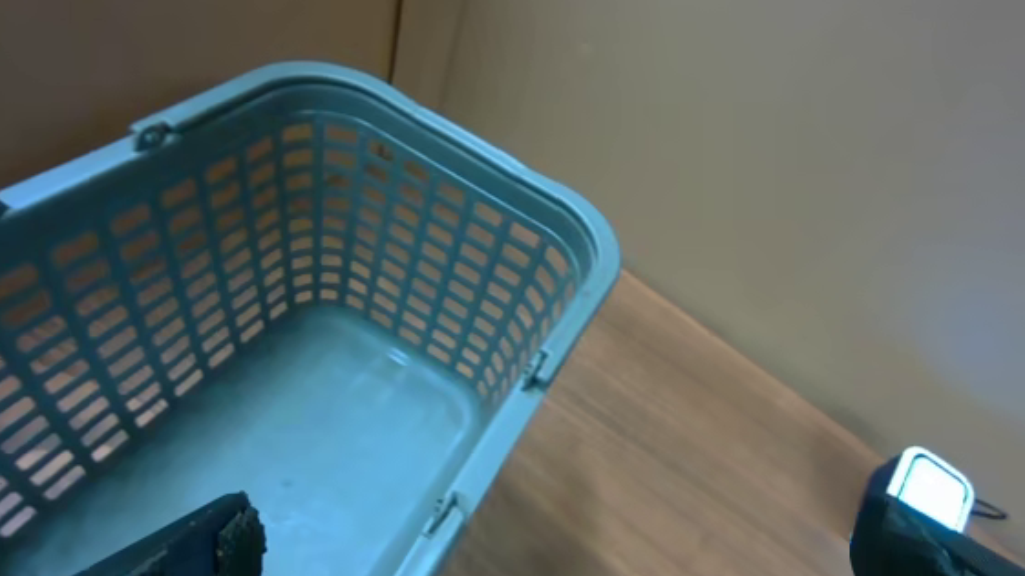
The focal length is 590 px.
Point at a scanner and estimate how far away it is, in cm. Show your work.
Pixel: (929, 487)
Edge pixels: (897, 465), (971, 508)
Size in pixels = √((971 - 897)² + (508 - 465)²) = 86 px
Actual size ≈ 9.3 cm
Depth = focal length · actual size / size in pixels = 590 · 9.3 / 86 = 63.8 cm
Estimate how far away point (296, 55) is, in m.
0.631
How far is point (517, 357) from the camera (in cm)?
53.2
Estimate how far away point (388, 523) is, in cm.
50.8
